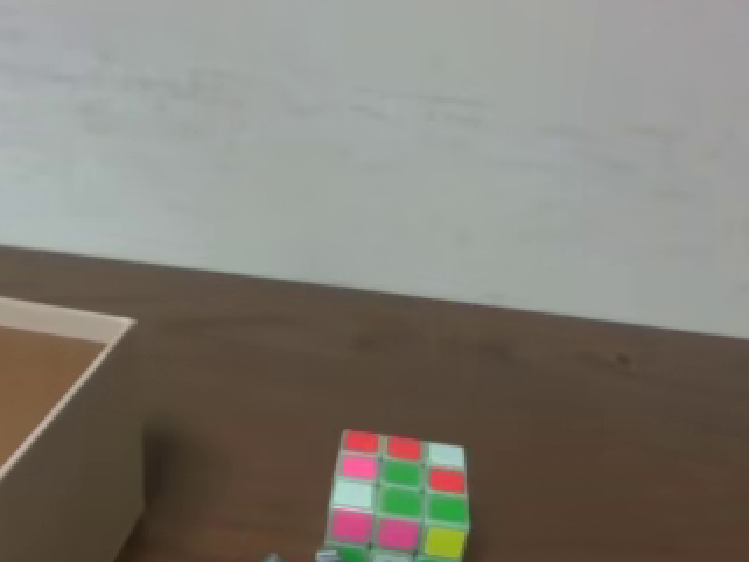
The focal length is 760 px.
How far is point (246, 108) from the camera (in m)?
0.540
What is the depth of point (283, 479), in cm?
39.4
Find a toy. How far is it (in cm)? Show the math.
Location: (397, 509)
Endpoints: (330, 516), (468, 537)
Size in pixels = √((468 − 330)² + (537 − 516)²) = 140 px
Real size ≈ 5.4 cm
Distance from the camera = focal length × real size / size in pixels = 760 × 5.4 / 140 = 29.3 cm
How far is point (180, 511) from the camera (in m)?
0.364
